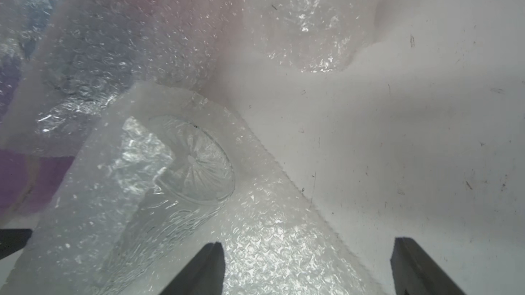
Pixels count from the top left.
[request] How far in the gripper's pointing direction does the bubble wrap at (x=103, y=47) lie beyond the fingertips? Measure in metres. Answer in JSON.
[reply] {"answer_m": 0.143}
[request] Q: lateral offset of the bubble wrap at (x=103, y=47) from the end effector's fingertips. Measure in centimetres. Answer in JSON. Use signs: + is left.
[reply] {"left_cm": 15.7}
